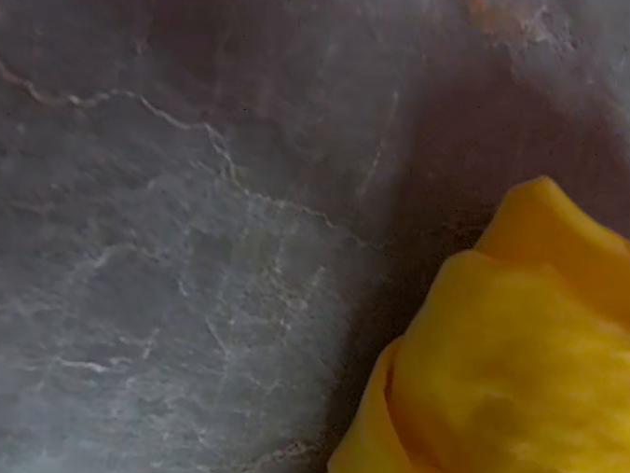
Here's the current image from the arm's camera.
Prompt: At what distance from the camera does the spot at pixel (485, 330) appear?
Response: Around 13.1 cm

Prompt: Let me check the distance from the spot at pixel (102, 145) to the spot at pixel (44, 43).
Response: Around 1.7 cm

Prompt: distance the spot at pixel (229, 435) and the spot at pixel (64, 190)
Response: Around 6.3 cm

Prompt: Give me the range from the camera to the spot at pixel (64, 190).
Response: Around 10.6 cm

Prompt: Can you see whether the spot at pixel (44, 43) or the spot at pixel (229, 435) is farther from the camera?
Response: The spot at pixel (229, 435)

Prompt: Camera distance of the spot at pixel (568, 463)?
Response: Around 12.4 cm

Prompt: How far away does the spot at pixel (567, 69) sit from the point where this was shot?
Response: Around 17.5 cm

